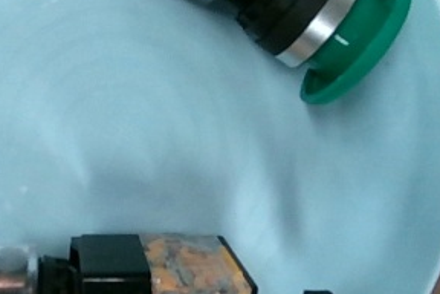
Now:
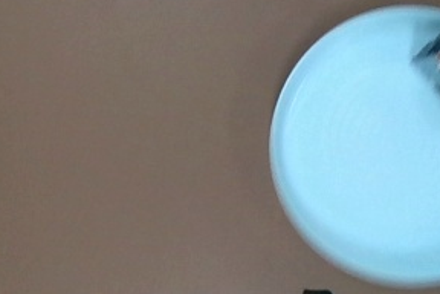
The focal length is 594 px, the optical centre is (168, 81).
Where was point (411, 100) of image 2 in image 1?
[114, 26]
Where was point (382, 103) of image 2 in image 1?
[46, 49]
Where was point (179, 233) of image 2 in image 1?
out of view
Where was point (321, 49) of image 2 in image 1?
out of view
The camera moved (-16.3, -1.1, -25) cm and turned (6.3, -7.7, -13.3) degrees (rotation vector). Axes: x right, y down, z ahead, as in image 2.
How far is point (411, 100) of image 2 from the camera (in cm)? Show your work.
Match in image 1: (114, 26)
Lens distortion: small
With the camera's turn undone = (114, 26) rotated by (-6.3, 7.7, 13.3) degrees = (200, 89)
Disparity in x = 200 - 411 = -211 px
Pixels from centre = 200 - 168 = 32 px
Depth = (focal length × move right - pixels from centre × move ahead) / disparity = (594 × (-16.3) - 32 × (-25)) / (-211) = (-9682.2 - (-800)) / (-211) = -8882.2 / (-211) = 42.1 cm
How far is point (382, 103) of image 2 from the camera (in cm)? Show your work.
Match in image 1: (46, 49)
Lens distortion: small
With the camera's turn undone = (46, 49) rotated by (-6.3, 7.7, 13.3) degrees = (130, 96)
Disparity in x = 130 - 382 = -252 px
Pixels from centre = 130 - 168 = -38 px
Depth = (focal length × move right - pixels from centre × move ahead) / disparity = (594 × (-16.3) - (-38) × (-25)) / (-252) = (-9682.2 - 950) / (-252) = -10632.2 / (-252) = 42.2 cm
